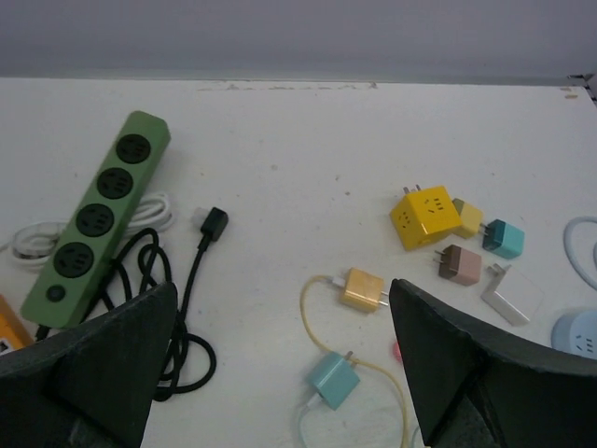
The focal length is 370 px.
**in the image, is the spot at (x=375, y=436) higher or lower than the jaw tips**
lower

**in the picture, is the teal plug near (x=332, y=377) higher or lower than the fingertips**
lower

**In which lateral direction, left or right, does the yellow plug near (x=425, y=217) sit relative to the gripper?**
right

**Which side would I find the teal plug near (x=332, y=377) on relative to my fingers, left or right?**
right

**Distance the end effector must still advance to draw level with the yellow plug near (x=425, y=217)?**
22.4 cm

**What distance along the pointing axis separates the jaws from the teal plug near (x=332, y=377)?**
5.2 cm

